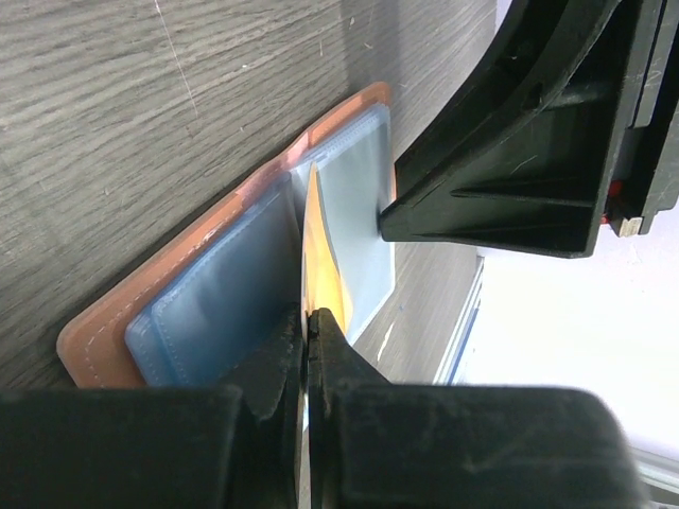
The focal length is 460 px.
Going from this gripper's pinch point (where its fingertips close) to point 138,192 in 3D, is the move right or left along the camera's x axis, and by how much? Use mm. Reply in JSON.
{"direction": "left", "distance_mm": 31}

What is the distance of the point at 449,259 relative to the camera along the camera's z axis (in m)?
0.411

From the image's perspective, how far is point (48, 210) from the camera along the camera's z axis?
0.260 feet

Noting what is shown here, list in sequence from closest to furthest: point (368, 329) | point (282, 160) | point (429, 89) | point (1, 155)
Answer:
1. point (1, 155)
2. point (282, 160)
3. point (368, 329)
4. point (429, 89)

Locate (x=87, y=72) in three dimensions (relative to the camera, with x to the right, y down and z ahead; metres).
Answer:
(-0.047, -0.034, 0.081)

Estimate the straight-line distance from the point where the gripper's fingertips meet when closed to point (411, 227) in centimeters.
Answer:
6.8

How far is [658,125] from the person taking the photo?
14.8cm

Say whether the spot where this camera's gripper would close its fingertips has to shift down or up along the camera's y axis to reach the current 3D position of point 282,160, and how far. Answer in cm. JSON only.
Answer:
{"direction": "up", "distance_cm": 4.8}

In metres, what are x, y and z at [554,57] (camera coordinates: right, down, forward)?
(0.066, -0.060, 0.144)

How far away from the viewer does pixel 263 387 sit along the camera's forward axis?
78mm

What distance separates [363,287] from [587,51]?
0.375 feet

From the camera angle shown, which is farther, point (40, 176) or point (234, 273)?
point (234, 273)

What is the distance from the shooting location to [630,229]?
0.560 feet

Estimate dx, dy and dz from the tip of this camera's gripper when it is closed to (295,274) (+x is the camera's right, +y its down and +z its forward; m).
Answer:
(-0.002, -0.013, -0.002)

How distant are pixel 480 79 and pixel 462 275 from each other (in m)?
0.316

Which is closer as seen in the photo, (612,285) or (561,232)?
(561,232)

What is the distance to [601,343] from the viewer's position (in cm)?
59.4

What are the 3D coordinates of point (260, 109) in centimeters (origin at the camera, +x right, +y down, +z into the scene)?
(-2.3, -4.2, 13.0)

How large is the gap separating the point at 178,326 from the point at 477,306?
0.551 m

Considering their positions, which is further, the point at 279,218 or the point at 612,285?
the point at 612,285

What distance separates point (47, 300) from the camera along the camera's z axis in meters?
0.082

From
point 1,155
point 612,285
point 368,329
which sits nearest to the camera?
point 1,155

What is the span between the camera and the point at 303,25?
0.142 meters

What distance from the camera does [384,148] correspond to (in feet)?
0.604

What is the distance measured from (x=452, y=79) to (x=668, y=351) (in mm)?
462

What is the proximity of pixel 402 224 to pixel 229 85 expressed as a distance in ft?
0.324

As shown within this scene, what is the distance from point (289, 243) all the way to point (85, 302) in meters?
0.065
